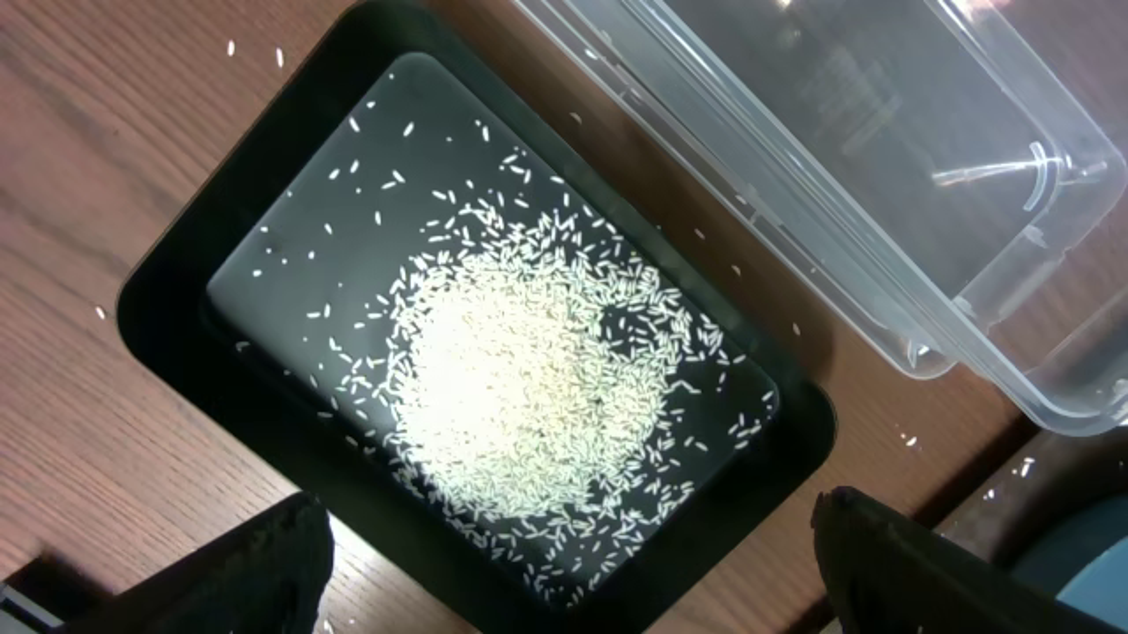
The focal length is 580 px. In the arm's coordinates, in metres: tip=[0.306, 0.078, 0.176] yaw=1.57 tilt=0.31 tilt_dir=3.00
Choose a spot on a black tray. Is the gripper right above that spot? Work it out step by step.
Black tray: pixel (173, 333)
Going straight down, the gripper lands at: (549, 332)
Error right in the image ~ -0.168 m
Error up in the image ~ 0.001 m
Image right, in the arm's axes = (cos(yaw), sin(yaw)) = (cos(1.57), sin(1.57)) = (0.001, 1.000)
Image up, in the arm's axes = (-sin(yaw), cos(yaw)) = (-1.000, 0.001)
Move = error right * image right + error up * image up = -0.168 * (0.001, 1.000) + 0.001 * (-1.000, 0.001) = (-0.001, -0.168) m
Target = tip + move = (0.306, 0.078) + (-0.001, -0.168) = (0.305, -0.090) m
Length of the move = sqrt((-0.001)**2 + (-0.168)**2) = 0.168 m
Lined up (within 0.02 m)? 0.168 >= 0.02, so no
